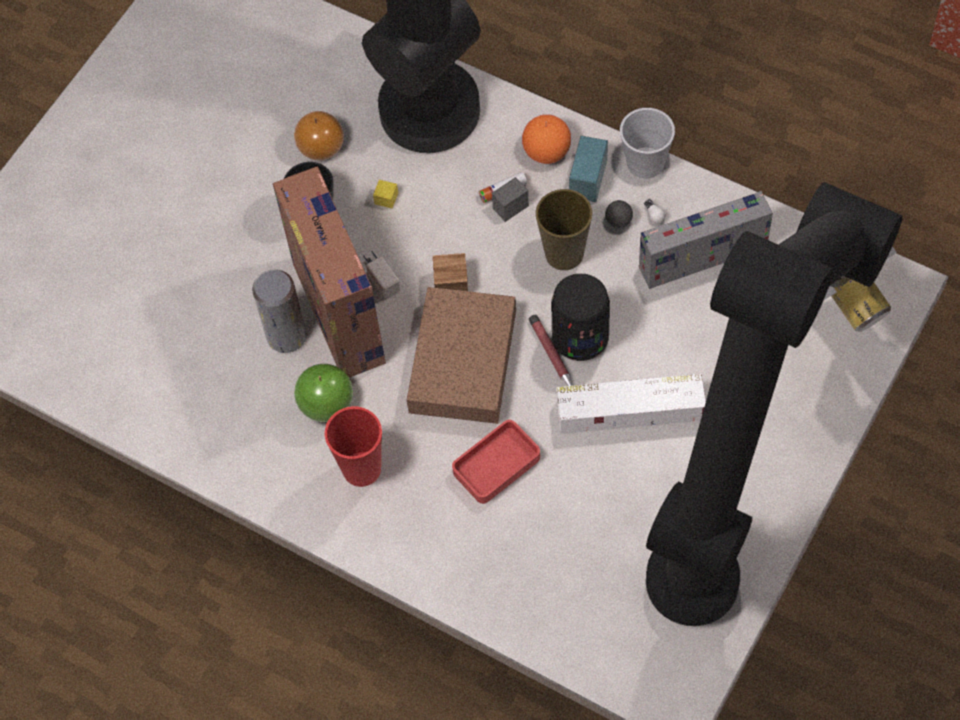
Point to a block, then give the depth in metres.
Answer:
(385,194), 2.648 metres

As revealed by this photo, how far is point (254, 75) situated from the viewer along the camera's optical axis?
2.78 meters

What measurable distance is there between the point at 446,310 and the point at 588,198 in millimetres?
264

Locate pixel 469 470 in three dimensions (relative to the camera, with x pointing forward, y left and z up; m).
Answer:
(2.482, 0.013, -0.138)

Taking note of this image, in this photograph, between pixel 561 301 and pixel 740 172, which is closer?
pixel 561 301

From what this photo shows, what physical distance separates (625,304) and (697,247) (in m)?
0.12

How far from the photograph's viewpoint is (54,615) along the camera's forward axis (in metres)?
3.38

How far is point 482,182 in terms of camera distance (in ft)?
8.80

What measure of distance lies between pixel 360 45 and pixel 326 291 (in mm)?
551

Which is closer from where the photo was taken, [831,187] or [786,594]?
[831,187]

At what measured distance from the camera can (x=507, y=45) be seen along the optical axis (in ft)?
12.74

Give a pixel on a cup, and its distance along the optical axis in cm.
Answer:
[646, 141], 268.1 cm

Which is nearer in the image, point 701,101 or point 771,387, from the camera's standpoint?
point 771,387

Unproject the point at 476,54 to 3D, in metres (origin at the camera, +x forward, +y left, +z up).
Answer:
(3.877, 0.007, 0.597)

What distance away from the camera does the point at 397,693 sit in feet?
10.79

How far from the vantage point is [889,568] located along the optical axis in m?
3.35

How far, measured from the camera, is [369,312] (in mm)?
2431

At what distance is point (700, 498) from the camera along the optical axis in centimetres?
217.0

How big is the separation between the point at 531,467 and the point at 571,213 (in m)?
0.34
